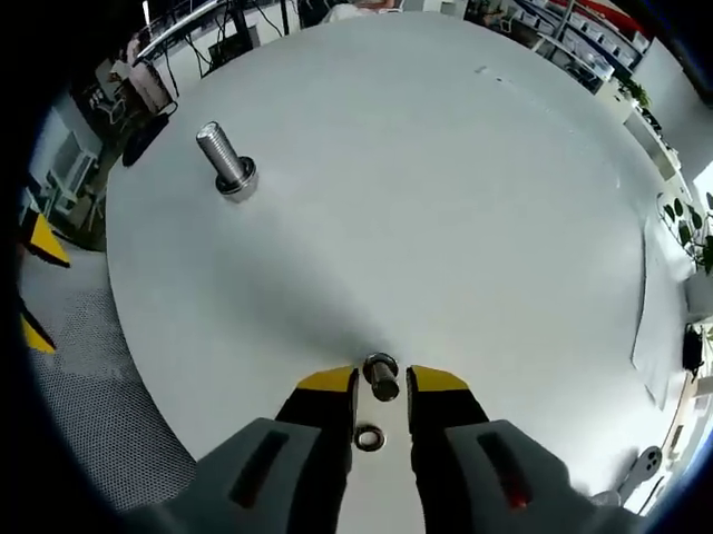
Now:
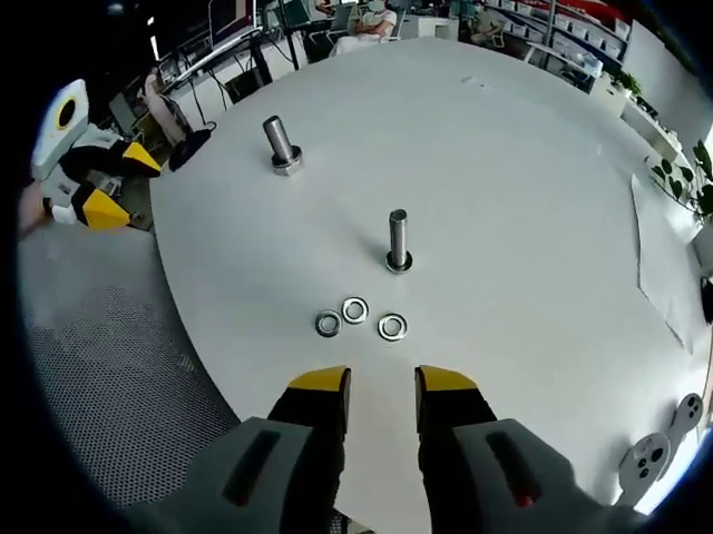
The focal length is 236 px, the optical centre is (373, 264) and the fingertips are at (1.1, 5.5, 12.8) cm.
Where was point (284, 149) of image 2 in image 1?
[231, 168]
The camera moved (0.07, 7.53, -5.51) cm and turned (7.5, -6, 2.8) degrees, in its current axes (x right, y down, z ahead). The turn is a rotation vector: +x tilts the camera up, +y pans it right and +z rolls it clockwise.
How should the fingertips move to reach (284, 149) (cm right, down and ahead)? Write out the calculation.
Same point in image 1: (231, 168)
Lens distortion: too large to triangulate
Estimated depth ≈ 21.1 cm
Right of the camera ≈ -9.3 cm
Down from the camera ≈ -12.0 cm
From the fingertips = (right, down, depth) − fingertips = (-9.3, -12.0, 21.1) − (1.1, 5.5, 12.8) = (-10.4, -17.5, 8.3) cm
Between the fingers? no
